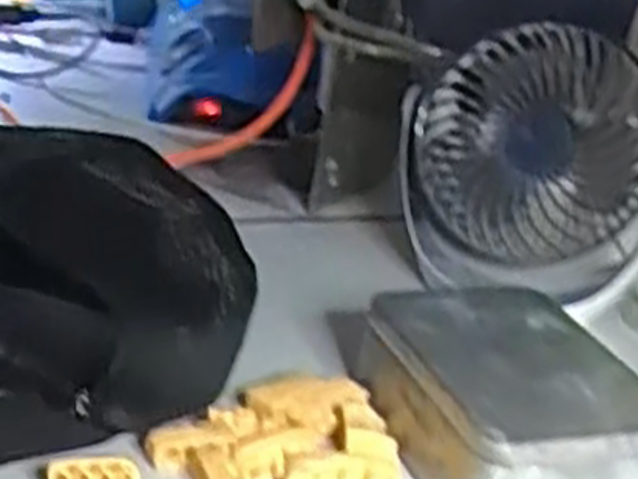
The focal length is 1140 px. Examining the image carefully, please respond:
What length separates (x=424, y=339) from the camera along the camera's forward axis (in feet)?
1.67

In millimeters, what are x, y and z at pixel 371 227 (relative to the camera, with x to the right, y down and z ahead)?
(33, -7, 720)

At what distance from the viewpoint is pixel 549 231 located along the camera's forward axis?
64.1 cm

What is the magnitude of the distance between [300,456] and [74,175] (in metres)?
0.18

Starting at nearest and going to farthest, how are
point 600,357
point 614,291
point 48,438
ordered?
point 48,438
point 600,357
point 614,291

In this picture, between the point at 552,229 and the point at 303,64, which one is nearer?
the point at 552,229

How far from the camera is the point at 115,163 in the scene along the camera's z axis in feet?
1.82

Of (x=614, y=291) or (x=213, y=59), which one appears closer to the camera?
(x=614, y=291)

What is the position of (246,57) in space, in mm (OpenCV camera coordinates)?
(-51, -126, 792)

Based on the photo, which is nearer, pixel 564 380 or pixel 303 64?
pixel 564 380

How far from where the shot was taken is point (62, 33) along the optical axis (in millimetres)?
948

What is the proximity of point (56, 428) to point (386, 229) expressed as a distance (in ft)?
1.02

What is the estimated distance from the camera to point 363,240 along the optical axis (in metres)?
0.71

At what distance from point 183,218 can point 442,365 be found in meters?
0.14

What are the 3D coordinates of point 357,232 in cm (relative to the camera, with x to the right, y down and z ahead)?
(2.4, -0.4, 72.1)

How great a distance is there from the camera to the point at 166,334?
0.47 m

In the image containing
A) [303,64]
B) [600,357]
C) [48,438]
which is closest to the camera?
[48,438]

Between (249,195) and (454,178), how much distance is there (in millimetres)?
159

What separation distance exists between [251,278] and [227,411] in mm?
63

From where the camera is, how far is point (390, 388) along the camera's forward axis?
0.51 meters

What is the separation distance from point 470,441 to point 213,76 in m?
0.42

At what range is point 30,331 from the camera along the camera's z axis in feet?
1.57

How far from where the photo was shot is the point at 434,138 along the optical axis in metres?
0.63
